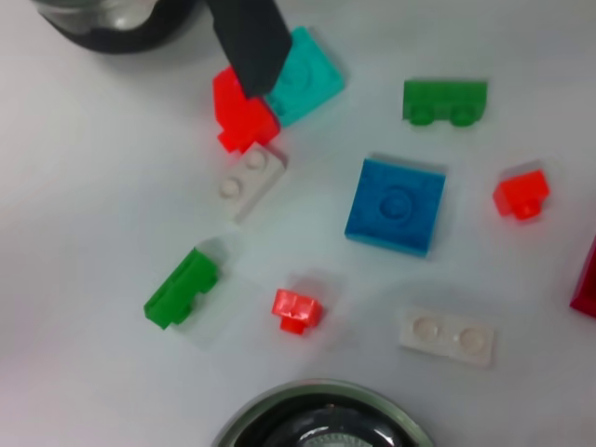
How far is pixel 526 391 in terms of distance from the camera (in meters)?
0.202

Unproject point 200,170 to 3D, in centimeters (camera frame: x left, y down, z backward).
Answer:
(4.5, -2.4, -24.5)

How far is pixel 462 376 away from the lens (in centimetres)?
20.6

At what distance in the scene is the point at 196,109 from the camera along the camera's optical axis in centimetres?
25.4

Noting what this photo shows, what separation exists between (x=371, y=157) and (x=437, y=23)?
6.7 cm

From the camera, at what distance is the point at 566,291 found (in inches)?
8.21

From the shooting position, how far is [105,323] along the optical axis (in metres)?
0.233

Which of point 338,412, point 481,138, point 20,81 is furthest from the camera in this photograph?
point 20,81

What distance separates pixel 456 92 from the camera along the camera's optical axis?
22.3cm

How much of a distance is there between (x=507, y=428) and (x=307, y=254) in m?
0.096

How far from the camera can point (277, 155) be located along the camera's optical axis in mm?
241

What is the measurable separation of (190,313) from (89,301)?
0.045m

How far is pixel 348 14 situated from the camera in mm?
255

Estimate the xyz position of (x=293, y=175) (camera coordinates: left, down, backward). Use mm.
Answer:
(4, -22, -238)

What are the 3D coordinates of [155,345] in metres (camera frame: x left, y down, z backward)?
(0.060, 0.048, -0.227)

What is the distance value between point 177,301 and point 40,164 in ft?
0.330

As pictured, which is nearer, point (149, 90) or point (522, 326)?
point (522, 326)

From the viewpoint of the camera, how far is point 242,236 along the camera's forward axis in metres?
0.234

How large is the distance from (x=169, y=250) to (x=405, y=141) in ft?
0.357

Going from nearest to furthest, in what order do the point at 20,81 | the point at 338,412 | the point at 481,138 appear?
the point at 338,412
the point at 481,138
the point at 20,81

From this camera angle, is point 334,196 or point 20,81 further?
point 20,81

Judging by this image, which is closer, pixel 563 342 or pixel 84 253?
pixel 563 342

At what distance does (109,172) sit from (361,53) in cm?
12.3
